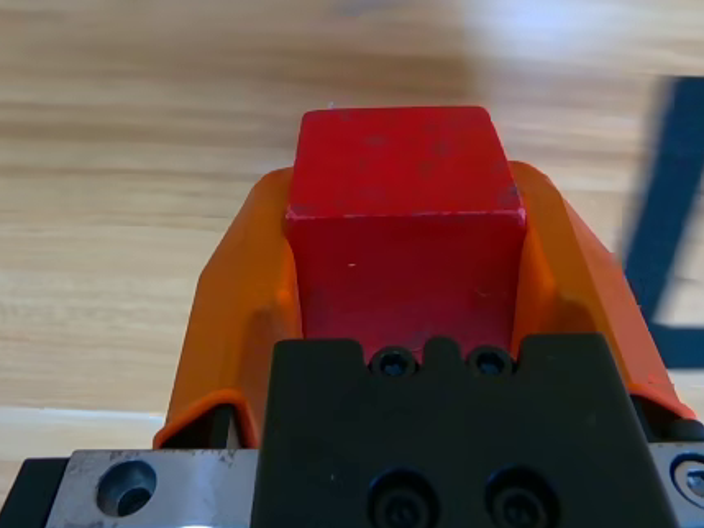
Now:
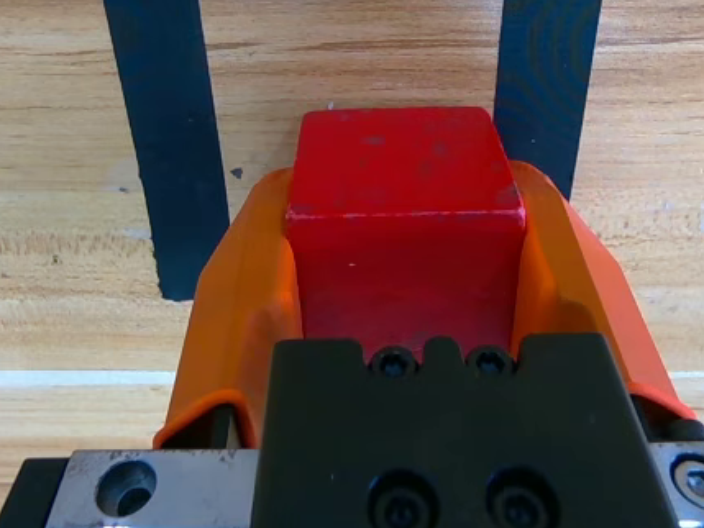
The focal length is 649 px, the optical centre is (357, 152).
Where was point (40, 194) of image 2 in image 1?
hidden
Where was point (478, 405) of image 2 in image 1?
on the gripper
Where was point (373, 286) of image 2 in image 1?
moved
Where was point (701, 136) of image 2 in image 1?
out of view
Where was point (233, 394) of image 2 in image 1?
on the gripper
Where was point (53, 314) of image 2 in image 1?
hidden
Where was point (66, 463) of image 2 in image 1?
on the gripper
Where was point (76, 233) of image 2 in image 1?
hidden
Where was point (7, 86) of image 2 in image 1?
hidden
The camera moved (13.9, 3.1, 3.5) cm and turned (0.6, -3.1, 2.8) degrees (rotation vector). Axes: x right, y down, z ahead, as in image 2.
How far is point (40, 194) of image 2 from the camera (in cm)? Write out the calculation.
Same point in image 1: hidden, so can't triangulate
Estimated depth ≈ 15.6 cm
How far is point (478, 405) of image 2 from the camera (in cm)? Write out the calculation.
Same point in image 1: it moves with the camera, so can't triangulate
Estimated depth ≈ 7.0 cm
